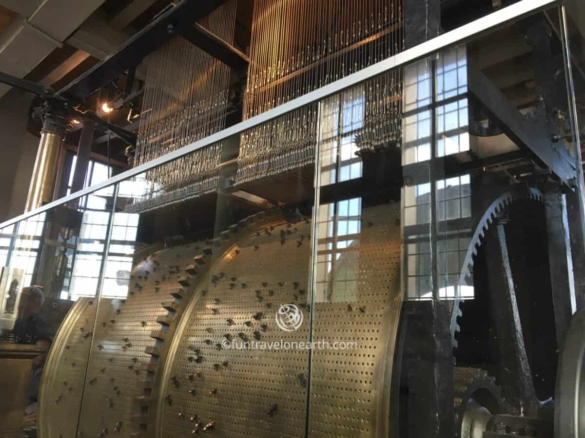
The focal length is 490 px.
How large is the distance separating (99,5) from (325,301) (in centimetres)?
347

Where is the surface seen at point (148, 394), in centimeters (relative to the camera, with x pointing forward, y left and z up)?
(264, 78, -95)

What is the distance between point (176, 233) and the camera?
3137 millimetres

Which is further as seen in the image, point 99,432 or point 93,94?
point 93,94

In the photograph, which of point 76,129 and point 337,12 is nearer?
point 337,12

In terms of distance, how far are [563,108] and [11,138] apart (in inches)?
263

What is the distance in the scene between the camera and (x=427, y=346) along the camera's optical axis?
1.50 metres

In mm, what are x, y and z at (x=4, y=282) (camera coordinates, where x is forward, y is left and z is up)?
(4102, 2409, -536)

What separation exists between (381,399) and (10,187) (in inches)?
243

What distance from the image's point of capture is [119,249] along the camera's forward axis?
3.06m

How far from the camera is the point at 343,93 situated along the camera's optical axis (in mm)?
1845

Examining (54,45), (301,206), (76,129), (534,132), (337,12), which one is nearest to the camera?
(534,132)

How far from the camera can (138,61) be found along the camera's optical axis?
12.8ft

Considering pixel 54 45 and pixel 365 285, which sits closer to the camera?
pixel 365 285

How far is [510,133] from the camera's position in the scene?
63.9 inches

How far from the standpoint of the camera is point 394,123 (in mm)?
1918

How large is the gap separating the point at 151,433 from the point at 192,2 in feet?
8.48

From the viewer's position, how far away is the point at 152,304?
2996 millimetres

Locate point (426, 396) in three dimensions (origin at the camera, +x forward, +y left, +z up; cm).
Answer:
(147, -40, -53)

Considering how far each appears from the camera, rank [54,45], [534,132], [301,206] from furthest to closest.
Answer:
1. [54,45]
2. [301,206]
3. [534,132]

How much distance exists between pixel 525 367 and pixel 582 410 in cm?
54

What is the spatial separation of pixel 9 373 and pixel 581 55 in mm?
4014

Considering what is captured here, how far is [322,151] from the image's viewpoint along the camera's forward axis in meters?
1.92
